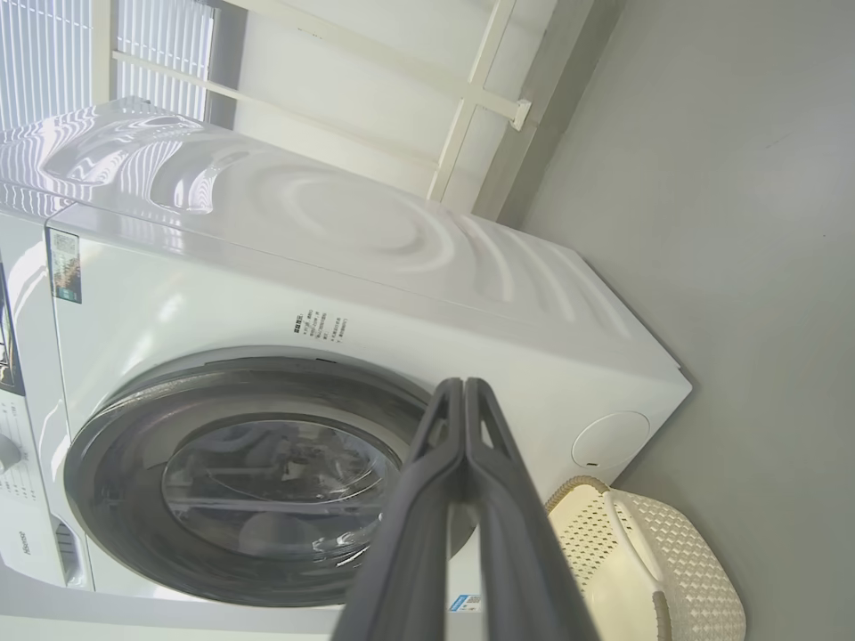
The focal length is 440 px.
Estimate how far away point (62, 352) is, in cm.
41.5
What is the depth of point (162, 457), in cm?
48.5
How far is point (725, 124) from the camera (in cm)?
62.5
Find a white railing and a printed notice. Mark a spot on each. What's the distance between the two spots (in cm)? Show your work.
White railing: pixel (446, 81), depth ~ 112.1 cm
Printed notice: pixel (323, 326), depth ~ 42.0 cm
Offset in the image plane ~ 69.3 cm
Depth offset = 112.1 - 42.0 = 70.1 cm
Distance = sqrt(offset in the image plane**2 + depth offset**2) = sqrt(69.3**2 + 70.1**2) = 98.6 cm
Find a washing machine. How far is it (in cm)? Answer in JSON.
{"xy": [208, 305], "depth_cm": 39.6}
